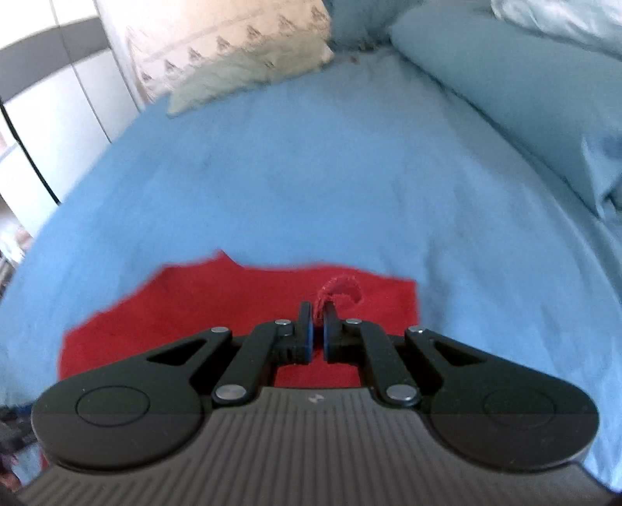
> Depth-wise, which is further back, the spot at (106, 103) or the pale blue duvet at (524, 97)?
The spot at (106, 103) is farther.
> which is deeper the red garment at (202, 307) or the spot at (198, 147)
Looks like the spot at (198, 147).
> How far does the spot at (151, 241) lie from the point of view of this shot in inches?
The camera is 15.2 inches from the spot at (151, 241).
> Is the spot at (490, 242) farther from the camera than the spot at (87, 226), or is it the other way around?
The spot at (87, 226).
